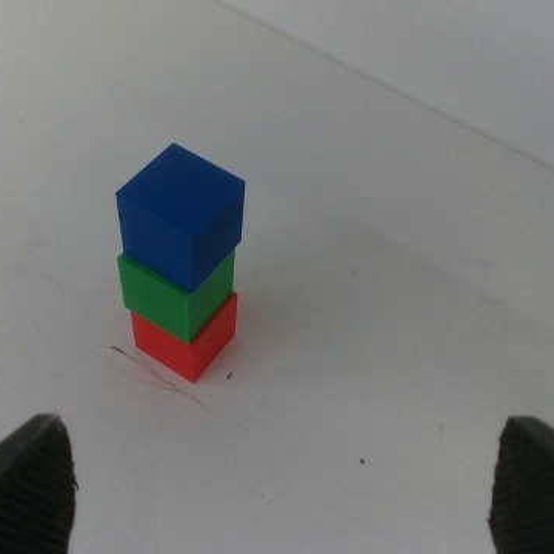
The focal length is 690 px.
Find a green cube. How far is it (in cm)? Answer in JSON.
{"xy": [179, 310], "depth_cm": 40.9}
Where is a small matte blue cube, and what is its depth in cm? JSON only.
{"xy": [179, 202], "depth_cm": 36.2}
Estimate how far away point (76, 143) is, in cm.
59.7
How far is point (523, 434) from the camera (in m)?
0.108
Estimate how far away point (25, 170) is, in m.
0.578
